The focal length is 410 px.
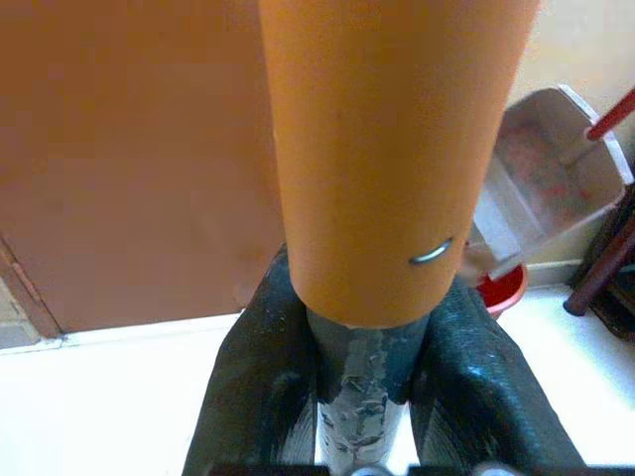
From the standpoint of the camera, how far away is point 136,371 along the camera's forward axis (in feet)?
2.812

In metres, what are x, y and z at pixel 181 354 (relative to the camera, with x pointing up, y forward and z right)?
(-0.255, 0.886, -0.310)

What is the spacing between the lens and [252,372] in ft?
0.194

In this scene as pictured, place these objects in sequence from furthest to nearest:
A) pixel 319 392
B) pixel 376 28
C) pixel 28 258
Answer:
1. pixel 28 258
2. pixel 319 392
3. pixel 376 28

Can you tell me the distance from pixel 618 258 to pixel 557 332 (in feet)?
0.758

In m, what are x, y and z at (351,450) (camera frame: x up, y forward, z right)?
(-0.047, 0.089, 0.006)

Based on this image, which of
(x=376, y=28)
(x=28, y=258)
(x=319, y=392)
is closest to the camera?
(x=376, y=28)

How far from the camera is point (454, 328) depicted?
6.4 centimetres

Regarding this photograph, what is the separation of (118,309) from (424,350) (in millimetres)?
952

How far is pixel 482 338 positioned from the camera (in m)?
0.062

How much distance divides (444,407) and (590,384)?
1.078 meters

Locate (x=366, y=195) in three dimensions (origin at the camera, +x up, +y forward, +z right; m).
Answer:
(0.006, 0.054, 0.006)

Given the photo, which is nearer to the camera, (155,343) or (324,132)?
(324,132)

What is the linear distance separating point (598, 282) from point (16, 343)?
4.463 ft

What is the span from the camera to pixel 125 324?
92.2 cm

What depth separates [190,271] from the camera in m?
0.852

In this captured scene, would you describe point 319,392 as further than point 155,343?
No

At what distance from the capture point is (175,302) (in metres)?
0.907

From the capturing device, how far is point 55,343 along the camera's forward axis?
89.3 cm

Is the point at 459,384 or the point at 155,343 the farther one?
the point at 155,343

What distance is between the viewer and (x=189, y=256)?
826 mm

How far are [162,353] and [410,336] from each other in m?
0.932

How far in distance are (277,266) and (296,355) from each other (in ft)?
0.064
